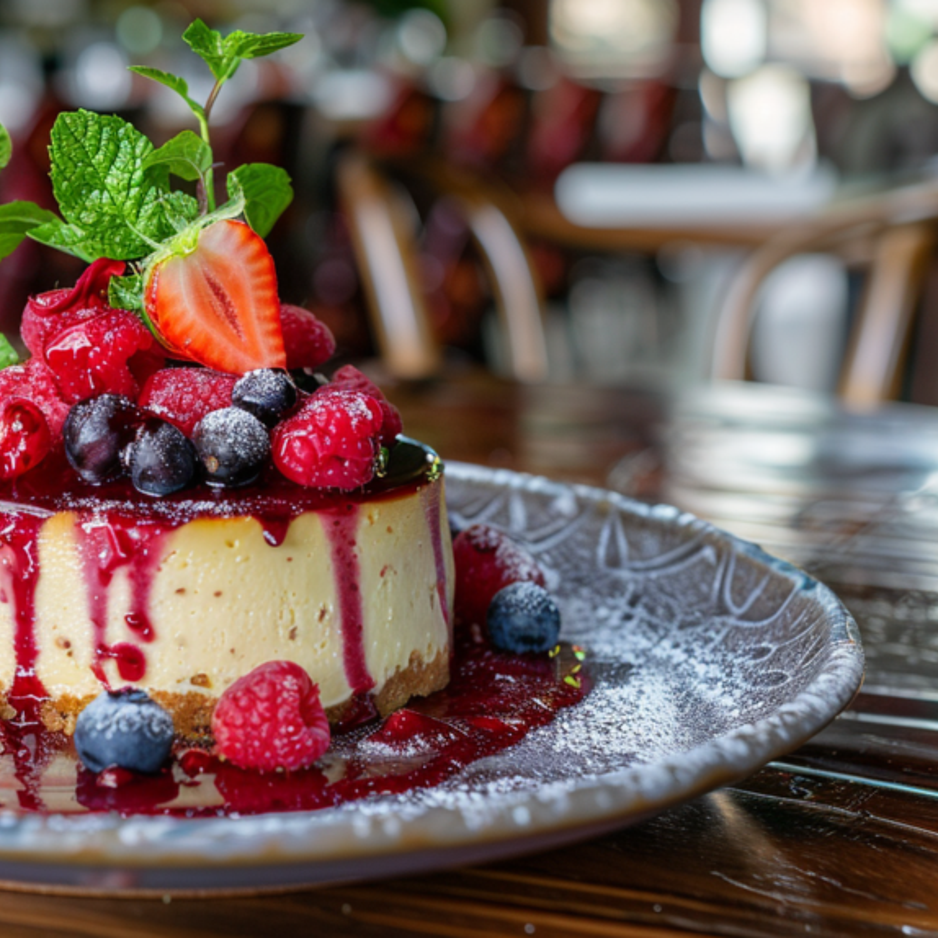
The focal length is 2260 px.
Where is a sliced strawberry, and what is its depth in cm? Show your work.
Position in the image: (219, 301)
Endpoints: (203, 232), (242, 373)
Size in pixels = sqrt((242 - 203)**2 + (373 - 232)**2) = 146 px
Real size ~ 2.6 cm
Distance from the camera = focal length * real size / size in pixels = 2260 * 2.6 / 146 = 40.2 cm
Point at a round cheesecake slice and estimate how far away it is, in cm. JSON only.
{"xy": [164, 590], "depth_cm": 41.5}
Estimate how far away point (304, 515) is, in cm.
41.3
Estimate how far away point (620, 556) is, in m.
0.48
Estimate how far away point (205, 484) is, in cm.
41.1
